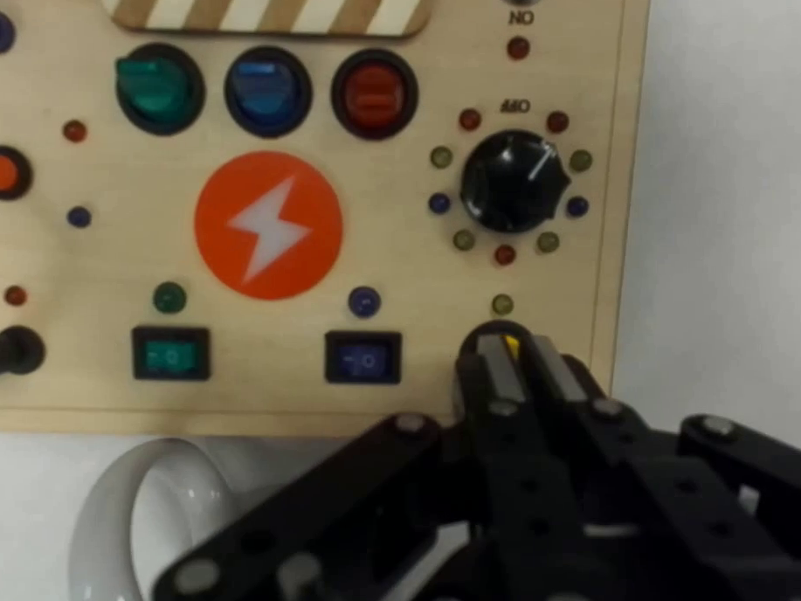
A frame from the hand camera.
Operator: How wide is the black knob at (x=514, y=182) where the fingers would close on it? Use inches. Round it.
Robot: 1 in
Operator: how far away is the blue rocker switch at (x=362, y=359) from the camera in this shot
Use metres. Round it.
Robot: 0.18 m
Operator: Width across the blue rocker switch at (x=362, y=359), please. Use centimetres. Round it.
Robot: 2 cm
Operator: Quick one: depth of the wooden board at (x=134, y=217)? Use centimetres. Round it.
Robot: 17 cm
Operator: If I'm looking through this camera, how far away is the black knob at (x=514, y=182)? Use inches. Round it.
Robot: 6 in
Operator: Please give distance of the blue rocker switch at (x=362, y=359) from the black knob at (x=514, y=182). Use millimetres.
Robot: 63 mm
